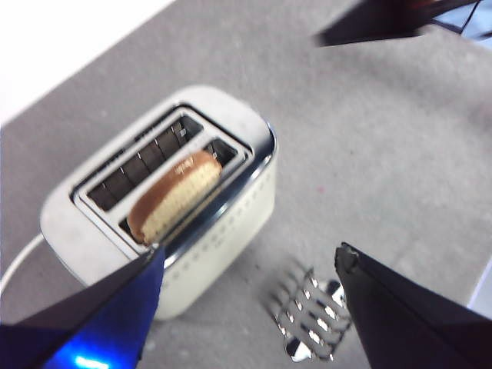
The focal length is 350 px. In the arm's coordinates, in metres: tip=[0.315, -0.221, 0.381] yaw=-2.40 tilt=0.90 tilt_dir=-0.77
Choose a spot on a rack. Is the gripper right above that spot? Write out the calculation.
Rack: pixel (311, 323)
Where the gripper would land: (272, 354)
Gap right in the picture ≈ 0.052 m
Gap up in the picture ≈ 0.036 m
Picture right, in the arm's axes = (cos(yaw), sin(yaw)) = (cos(-2.40), sin(-2.40)) = (-0.737, -0.675)
Picture up, in the arm's axes = (-sin(yaw), cos(yaw)) = (0.675, -0.737)
Move = gap right * picture right + gap up * picture up = 0.052 * (-0.737, -0.675) + 0.036 * (0.675, -0.737) = (-0.014, -0.062) m
Target = tip + move = (0.315, -0.221) + (-0.014, -0.062) = (0.301, -0.283) m
Distance to move = sqrt((-0.014)^2 + (-0.062)^2) = 0.064 m
Lined up (within 0.02 m)? 0.064 >= 0.02, so no
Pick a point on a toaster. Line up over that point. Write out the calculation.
Toaster: pixel (223, 223)
Where the gripper would land: (272, 354)
Gap right in the picture ≈ -0.044 m
Gap up in the picture ≈ 0.108 m
Picture right, in the arm's axes = (cos(yaw), sin(yaw)) = (cos(-2.40), sin(-2.40)) = (-0.737, -0.675)
Picture up, in the arm's axes = (-sin(yaw), cos(yaw)) = (0.675, -0.737)
Move = gap right * picture right + gap up * picture up = -0.044 * (-0.737, -0.675) + 0.108 * (0.675, -0.737) = (0.105, -0.050) m
Target = tip + move = (0.315, -0.221) + (0.105, -0.050) = (0.420, -0.271) m
Distance to move = sqrt(0.105^2 + (-0.050)^2) = 0.116 m
Lined up before the move (within 0.02 m)? 0.116 >= 0.02, so no
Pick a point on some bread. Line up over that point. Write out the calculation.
Bread: pixel (175, 196)
Where the gripper would land: (272, 354)
Gap right in the picture ≈ -0.083 m
Gap up in the picture ≈ 0.115 m
Picture right, in the arm's axes = (cos(yaw), sin(yaw)) = (cos(-2.40), sin(-2.40)) = (-0.737, -0.675)
Picture up, in the arm's axes = (-sin(yaw), cos(yaw)) = (0.675, -0.737)
Move = gap right * picture right + gap up * picture up = -0.083 * (-0.737, -0.675) + 0.115 * (0.675, -0.737) = (0.139, -0.029) m
Target = tip + move = (0.315, -0.221) + (0.139, -0.029) = (0.454, -0.250) m
Distance to move = sqrt(0.139^2 + (-0.029)^2) = 0.142 m
Lined up before the move (within 0.02 m)? 0.142 >= 0.02, so no
